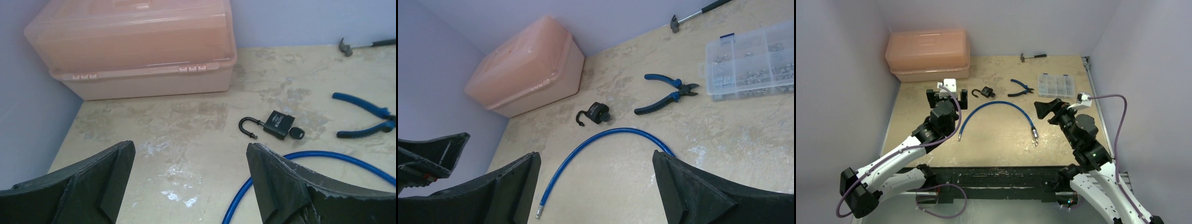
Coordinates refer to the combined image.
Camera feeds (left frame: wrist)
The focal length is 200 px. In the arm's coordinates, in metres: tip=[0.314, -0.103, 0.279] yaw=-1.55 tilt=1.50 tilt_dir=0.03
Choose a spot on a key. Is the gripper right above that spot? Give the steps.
Key: at (297, 134)
Going straight down, the gripper lands at: (212, 218)
Offset right in the picture ≈ 0.184 m
Offset up in the picture ≈ 0.148 m
Picture right, in the arm's axes = (cos(yaw), sin(yaw)) = (cos(-1.55), sin(-1.55)) = (0.021, -1.000)
Picture up, in the arm's axes = (-sin(yaw), cos(yaw)) = (1.000, 0.021)
Move = offset right × picture right + offset up × picture up = 0.184 × (0.021, -1.000) + 0.148 × (1.000, 0.021) = (0.152, -0.181) m
Goal = tip + move = (0.314, -0.103) + (0.152, -0.181) = (0.466, -0.284) m
Distance to move = √(0.152² + (-0.181)²) = 0.236 m
Lined up (within 0.02 m)? 0.236 ≥ 0.02, so no
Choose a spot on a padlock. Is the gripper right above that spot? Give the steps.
Padlock: at (278, 125)
Going straight down, the gripper lands at: (212, 218)
Offset right in the picture ≈ 0.150 m
Offset up in the picture ≈ 0.167 m
Picture right, in the arm's axes = (cos(yaw), sin(yaw)) = (cos(-1.55), sin(-1.55)) = (0.021, -1.000)
Picture up, in the arm's axes = (-sin(yaw), cos(yaw)) = (1.000, 0.021)
Move = offset right × picture right + offset up × picture up = 0.150 × (0.021, -1.000) + 0.167 × (1.000, 0.021) = (0.170, -0.146) m
Goal = tip + move = (0.314, -0.103) + (0.170, -0.146) = (0.484, -0.249) m
Distance to move = √(0.170² + (-0.146)²) = 0.224 m
Lined up (within 0.02 m)? 0.224 ≥ 0.02, so no
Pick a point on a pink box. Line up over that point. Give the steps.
Pink box: at (135, 46)
Going straight down, the gripper lands at: (212, 218)
Offset right in the picture ≈ -0.131 m
Offset up in the picture ≈ 0.275 m
Picture right, in the arm's axes = (cos(yaw), sin(yaw)) = (cos(-1.55), sin(-1.55)) = (0.021, -1.000)
Picture up, in the arm's axes = (-sin(yaw), cos(yaw)) = (1.000, 0.021)
Move = offset right × picture right + offset up × picture up = -0.131 × (0.021, -1.000) + 0.275 × (1.000, 0.021) = (0.272, 0.137) m
Goal = tip + move = (0.314, -0.103) + (0.272, 0.137) = (0.586, 0.034) m
Distance to move = √(0.272² + 0.137²) = 0.305 m
Already lined up (within 0.02 m)? 0.305 ≥ 0.02, so no
